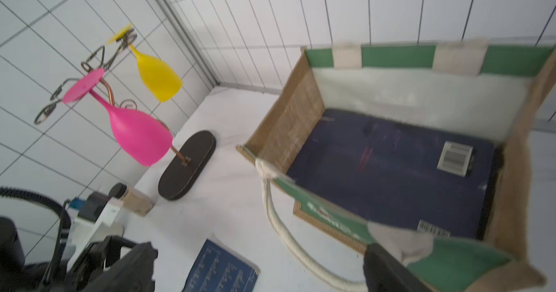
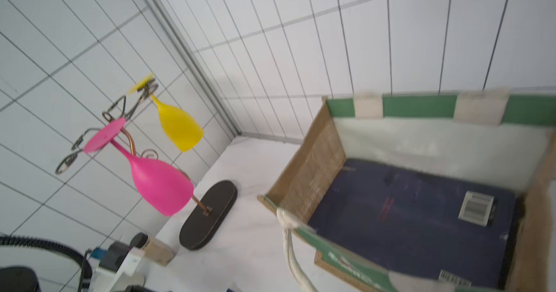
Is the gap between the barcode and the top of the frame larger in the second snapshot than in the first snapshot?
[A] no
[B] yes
B
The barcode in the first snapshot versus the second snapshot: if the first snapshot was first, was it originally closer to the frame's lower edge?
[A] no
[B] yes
A
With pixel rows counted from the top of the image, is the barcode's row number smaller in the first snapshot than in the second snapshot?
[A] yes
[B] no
A
